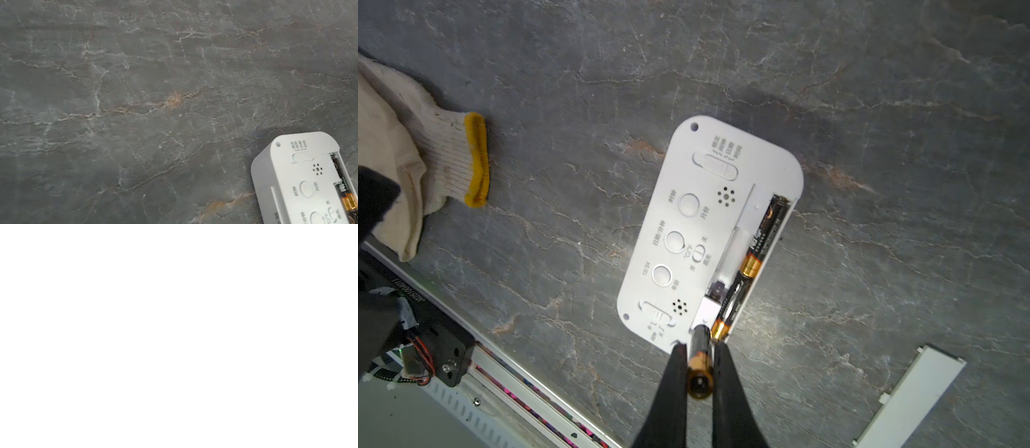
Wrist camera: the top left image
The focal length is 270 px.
Using depth, how far is the spot at pixel [194, 145] from the spot at pixel [288, 115] (metres)? Round it. Digits only.
Answer:
0.11
Estimate the camera's range to the spot at pixel [100, 115]. Give it in metres. Round it. Digits only.
Answer:
0.25
Camera-to-spot at pixel [194, 145] range (metres)? Round it. Digits only.
Answer:
0.25
